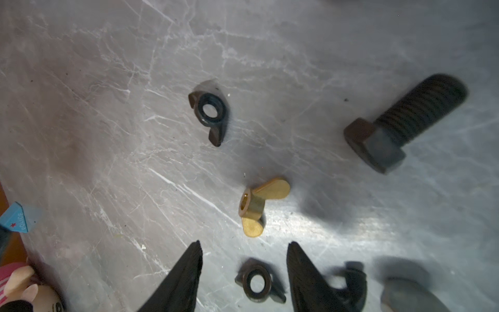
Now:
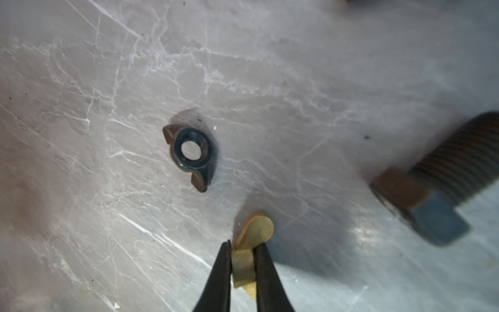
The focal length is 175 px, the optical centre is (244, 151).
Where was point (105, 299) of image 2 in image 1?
[134, 241]
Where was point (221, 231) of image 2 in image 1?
[230, 180]
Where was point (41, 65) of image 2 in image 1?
[93, 46]
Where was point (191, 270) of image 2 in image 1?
[205, 214]
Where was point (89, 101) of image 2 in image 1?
[130, 74]
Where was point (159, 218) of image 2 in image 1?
[181, 171]
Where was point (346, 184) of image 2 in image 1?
[329, 139]
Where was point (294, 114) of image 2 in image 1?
[291, 82]
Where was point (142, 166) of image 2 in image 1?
[170, 128]
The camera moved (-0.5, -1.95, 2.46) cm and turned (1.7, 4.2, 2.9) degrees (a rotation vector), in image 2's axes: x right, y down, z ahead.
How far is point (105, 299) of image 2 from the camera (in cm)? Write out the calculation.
Same point in image 1: (134, 241)
Lens distortion: small, but non-square pixels can throw off triangulation
Estimated depth: about 16.0 cm
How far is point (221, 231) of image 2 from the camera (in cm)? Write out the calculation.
Same point in image 1: (230, 180)
Lens distortion: small, but non-square pixels can throw off triangulation
Estimated depth: about 10.4 cm
